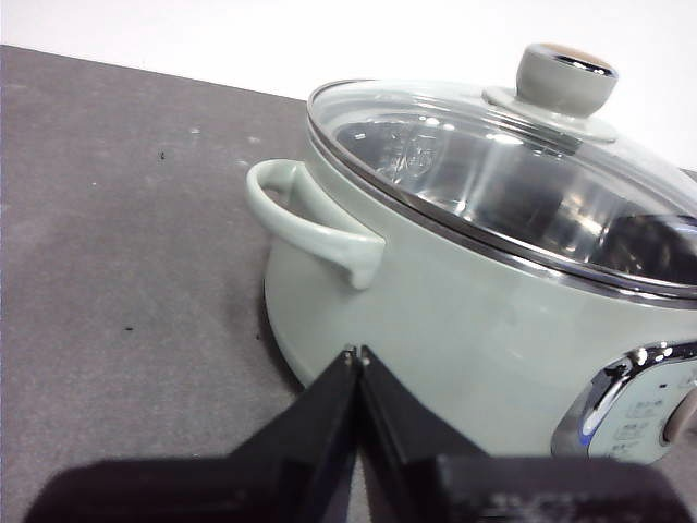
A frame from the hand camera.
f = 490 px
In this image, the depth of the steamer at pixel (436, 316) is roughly 0.193 metres.
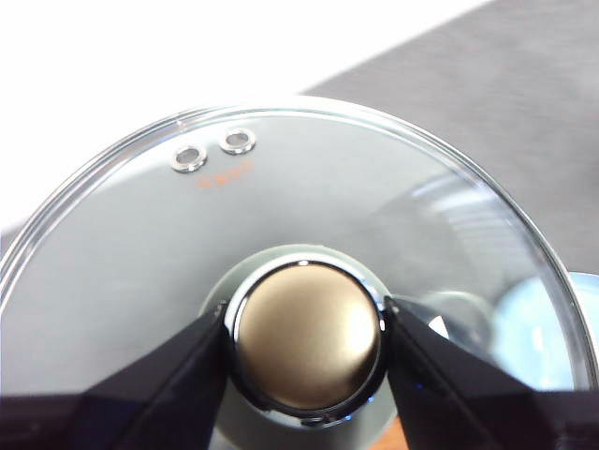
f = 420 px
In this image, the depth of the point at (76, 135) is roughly 0.627 metres.
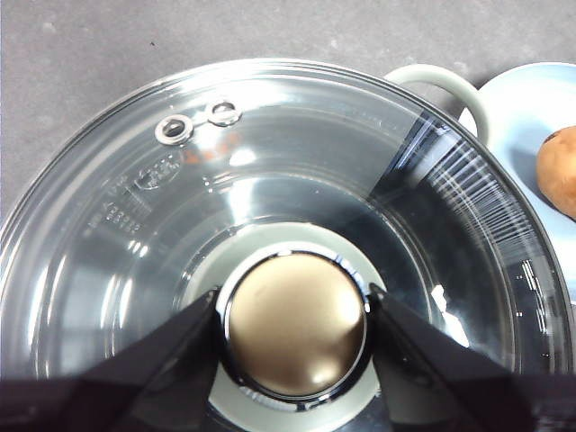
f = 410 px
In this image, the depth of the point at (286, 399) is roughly 0.113 metres.
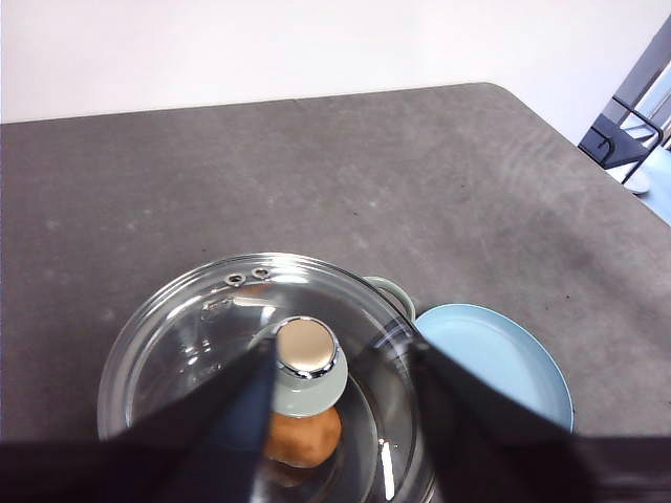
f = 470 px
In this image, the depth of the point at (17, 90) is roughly 0.617 metres.
